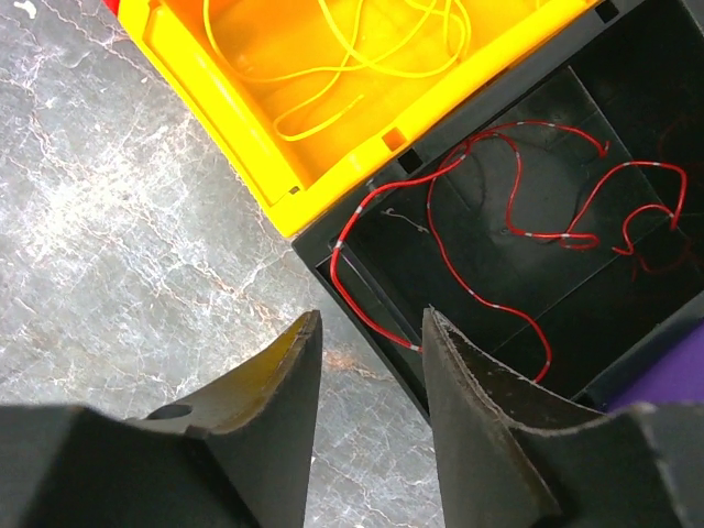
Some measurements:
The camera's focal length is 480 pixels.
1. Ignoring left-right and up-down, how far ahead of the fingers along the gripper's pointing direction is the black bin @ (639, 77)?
11.6 cm
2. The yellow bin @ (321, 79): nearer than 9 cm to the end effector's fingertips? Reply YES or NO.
NO
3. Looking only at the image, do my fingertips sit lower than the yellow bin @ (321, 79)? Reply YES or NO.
YES
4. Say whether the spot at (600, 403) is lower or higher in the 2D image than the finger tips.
lower
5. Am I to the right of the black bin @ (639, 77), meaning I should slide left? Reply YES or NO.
NO
